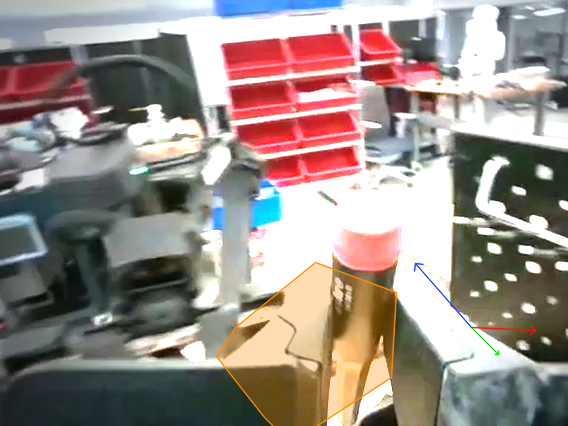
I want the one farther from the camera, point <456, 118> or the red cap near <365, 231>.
point <456, 118>
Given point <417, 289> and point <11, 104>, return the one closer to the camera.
point <417, 289>
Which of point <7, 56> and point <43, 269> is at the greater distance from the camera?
point <7, 56>
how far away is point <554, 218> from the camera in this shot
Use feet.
0.5
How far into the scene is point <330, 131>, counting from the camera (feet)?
11.6
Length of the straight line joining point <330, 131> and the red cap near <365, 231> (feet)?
11.7
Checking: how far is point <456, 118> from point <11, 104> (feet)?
12.8
